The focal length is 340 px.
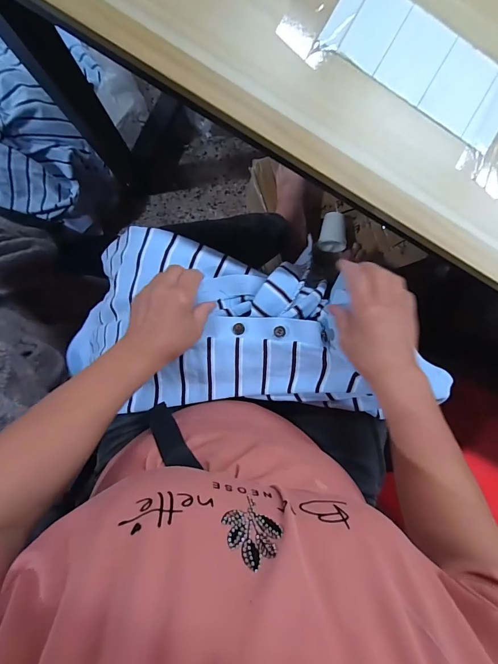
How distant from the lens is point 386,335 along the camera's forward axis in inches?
12.47

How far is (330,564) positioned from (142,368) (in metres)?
0.233

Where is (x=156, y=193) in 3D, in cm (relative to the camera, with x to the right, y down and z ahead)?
(-26.3, -39.2, 97.2)

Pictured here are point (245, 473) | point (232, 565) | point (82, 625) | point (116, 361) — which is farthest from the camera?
point (116, 361)

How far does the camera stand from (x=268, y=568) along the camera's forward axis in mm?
189

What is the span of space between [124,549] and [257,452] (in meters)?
0.141

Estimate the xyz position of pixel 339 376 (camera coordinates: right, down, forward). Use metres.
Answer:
(0.101, 0.050, 0.383)

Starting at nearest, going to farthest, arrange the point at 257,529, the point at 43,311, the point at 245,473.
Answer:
the point at 257,529 → the point at 245,473 → the point at 43,311

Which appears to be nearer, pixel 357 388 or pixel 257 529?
pixel 257 529

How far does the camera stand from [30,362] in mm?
694

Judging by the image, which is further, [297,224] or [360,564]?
[297,224]

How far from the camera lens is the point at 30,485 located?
0.263m

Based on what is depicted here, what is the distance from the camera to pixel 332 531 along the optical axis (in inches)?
8.59

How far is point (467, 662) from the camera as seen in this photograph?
0.592 ft

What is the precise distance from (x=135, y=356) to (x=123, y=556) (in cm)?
19.1

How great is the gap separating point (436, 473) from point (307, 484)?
11.5cm

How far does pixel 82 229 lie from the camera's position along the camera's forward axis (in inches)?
34.96

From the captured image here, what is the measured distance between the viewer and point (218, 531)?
0.199 m

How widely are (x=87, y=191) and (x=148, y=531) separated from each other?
0.871m

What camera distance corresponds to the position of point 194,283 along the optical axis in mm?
387

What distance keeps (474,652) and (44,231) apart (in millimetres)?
998

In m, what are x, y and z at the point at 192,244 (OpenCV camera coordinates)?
(-0.073, -0.113, 0.443)

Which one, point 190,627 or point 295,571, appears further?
point 295,571
